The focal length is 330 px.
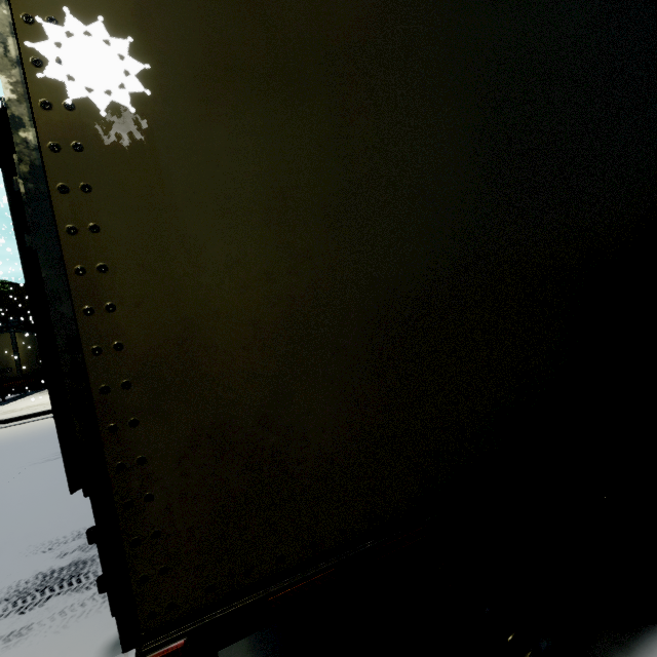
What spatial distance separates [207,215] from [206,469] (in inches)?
33.3

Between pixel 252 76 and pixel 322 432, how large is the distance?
130 cm

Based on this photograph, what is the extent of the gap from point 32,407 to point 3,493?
11.0 metres

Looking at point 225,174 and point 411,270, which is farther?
point 411,270

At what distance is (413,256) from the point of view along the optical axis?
1.38 meters

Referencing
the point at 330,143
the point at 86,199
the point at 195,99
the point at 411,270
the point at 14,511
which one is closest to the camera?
the point at 86,199

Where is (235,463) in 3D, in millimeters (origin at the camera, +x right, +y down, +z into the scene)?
(-317, 460, 1120)

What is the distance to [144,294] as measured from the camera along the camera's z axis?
103cm

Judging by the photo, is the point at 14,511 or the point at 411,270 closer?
the point at 411,270

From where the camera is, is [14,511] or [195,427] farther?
[14,511]

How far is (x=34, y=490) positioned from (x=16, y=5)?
7.28 meters

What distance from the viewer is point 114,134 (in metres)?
1.01

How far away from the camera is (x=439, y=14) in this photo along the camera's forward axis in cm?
145

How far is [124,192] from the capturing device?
1.01 m

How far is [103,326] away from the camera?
99 cm

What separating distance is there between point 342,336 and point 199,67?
3.40 feet

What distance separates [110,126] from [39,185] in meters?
0.27

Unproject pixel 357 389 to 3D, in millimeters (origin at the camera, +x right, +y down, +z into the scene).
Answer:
(114, 239, 1285)

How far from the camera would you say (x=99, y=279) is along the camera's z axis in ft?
3.24

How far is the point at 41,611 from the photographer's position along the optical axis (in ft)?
9.43

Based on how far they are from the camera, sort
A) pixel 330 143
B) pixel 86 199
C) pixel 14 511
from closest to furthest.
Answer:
pixel 86 199 → pixel 330 143 → pixel 14 511

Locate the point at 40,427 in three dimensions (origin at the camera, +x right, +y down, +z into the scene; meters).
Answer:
(-9.51, 3.27, 10.85)

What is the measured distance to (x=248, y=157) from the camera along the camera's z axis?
1.15 meters
